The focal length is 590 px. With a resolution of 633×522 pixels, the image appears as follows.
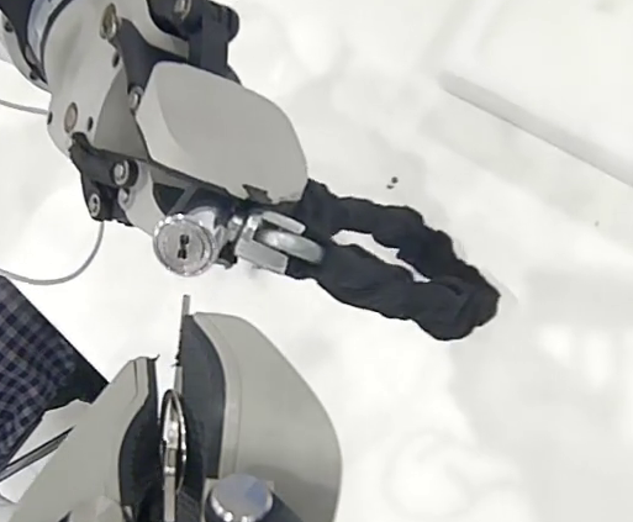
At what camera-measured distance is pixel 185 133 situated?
0.173 meters

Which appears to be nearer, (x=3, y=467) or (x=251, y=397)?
(x=251, y=397)

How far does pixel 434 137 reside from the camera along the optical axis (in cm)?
47.2

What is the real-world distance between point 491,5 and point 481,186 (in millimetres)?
115

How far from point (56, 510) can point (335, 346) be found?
1.319 ft

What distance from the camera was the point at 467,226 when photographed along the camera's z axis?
1.499 feet

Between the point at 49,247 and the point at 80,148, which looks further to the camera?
the point at 49,247

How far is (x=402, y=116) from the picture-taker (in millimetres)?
481

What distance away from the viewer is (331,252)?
197 millimetres

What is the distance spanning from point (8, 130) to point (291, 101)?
33.5cm

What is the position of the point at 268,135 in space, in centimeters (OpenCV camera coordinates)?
(-1.7, -4.0, 19.9)

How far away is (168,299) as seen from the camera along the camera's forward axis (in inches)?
21.00

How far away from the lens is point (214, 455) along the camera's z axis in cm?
9.8

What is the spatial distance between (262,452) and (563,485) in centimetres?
38.3

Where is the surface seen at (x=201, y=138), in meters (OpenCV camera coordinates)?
(-0.034, -0.035, 0.176)

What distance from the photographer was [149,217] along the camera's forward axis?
0.682 feet

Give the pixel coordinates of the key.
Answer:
[173, 451]

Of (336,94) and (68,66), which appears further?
(336,94)
